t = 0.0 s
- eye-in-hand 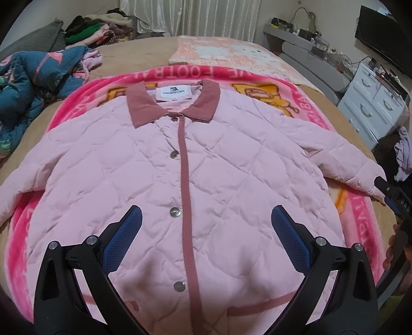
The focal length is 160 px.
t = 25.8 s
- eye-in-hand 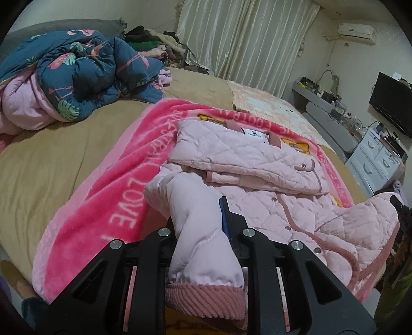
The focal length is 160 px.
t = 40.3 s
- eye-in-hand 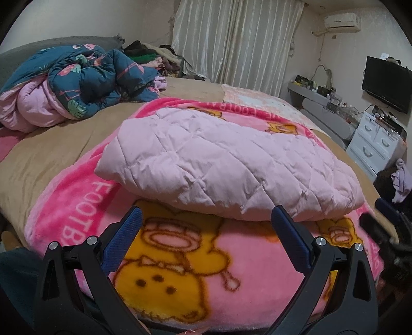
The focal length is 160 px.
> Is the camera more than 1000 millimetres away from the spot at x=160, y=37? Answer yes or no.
Yes.
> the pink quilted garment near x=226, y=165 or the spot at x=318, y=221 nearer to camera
Between the pink quilted garment near x=226, y=165 and the spot at x=318, y=221, the lens is nearest to the pink quilted garment near x=226, y=165.
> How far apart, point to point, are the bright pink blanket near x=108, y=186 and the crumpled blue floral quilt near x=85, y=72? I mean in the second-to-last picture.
The bright pink blanket near x=108, y=186 and the crumpled blue floral quilt near x=85, y=72 sit about 535 millimetres from each other.
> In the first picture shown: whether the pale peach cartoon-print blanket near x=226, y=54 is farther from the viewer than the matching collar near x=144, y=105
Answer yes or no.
Yes.
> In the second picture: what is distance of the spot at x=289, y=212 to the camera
The picture puts the spot at x=289, y=212 at a depth of 333 millimetres.
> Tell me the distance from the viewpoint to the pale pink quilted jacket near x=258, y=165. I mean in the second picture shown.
Measured from the camera, the pale pink quilted jacket near x=258, y=165 is 360 millimetres away.
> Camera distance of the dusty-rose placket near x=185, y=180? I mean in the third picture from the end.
The z-distance from the camera to the dusty-rose placket near x=185, y=180 is 233 millimetres.
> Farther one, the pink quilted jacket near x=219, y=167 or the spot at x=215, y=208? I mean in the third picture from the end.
Of the pink quilted jacket near x=219, y=167 and the spot at x=215, y=208, the one sitting further away is the pink quilted jacket near x=219, y=167.
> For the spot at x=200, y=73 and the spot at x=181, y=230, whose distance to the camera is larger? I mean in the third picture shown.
Comparing how far the spot at x=200, y=73 and the spot at x=181, y=230 are from the camera, the farther is the spot at x=200, y=73.
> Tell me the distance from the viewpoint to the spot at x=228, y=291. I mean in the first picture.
Relative to the camera, the spot at x=228, y=291 sits at a depth of 138 millimetres.
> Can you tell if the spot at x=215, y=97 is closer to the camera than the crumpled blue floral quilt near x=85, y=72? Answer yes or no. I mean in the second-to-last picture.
No.
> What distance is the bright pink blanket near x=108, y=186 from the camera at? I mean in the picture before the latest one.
Looking through the camera, the bright pink blanket near x=108, y=186 is about 289 millimetres away.
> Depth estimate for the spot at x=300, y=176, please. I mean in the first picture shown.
The spot at x=300, y=176 lies at roughly 238 millimetres from the camera.
